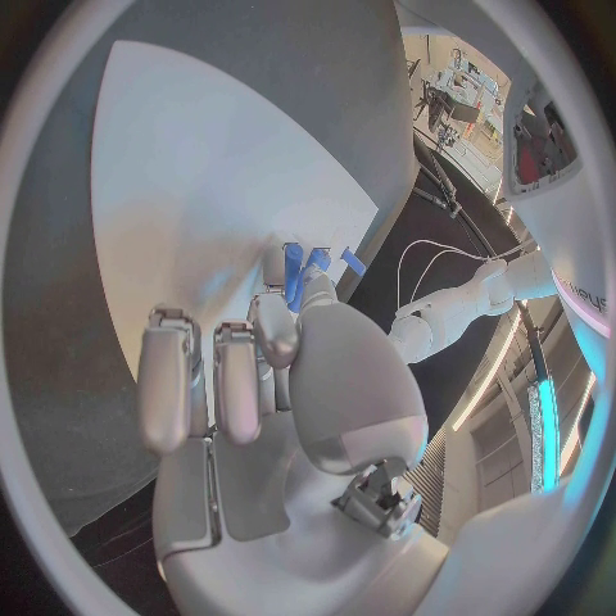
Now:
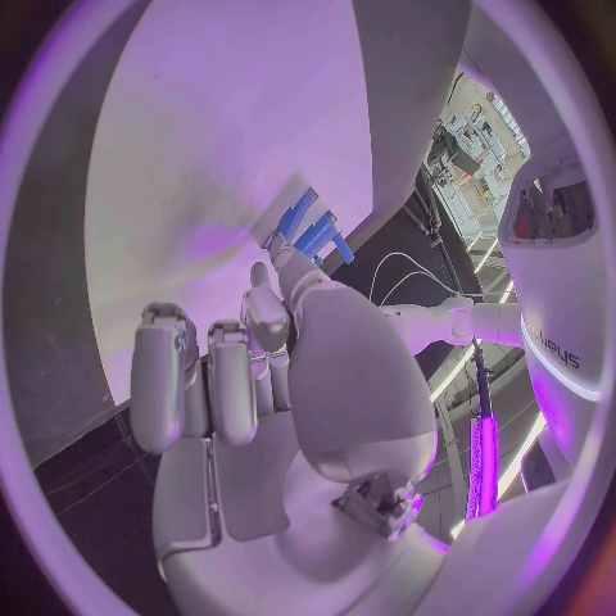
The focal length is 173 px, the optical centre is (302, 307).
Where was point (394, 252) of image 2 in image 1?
[413, 241]
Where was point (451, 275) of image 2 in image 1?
[479, 239]
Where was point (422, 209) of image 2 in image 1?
[434, 183]
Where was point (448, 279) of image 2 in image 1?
[477, 245]
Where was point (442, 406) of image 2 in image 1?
[503, 378]
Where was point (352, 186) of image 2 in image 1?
[340, 209]
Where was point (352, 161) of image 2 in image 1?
[328, 191]
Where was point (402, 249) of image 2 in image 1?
[420, 235]
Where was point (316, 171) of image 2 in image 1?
[293, 223]
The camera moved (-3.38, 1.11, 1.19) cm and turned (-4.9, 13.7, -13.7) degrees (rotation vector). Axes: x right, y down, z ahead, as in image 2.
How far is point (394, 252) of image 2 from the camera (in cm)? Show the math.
In image 1: (413, 241)
Lens distortion: too large to triangulate
Depth ~ 68.6 cm
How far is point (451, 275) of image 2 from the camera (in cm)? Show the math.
In image 1: (479, 239)
Lens distortion: too large to triangulate
Depth ~ 57.9 cm
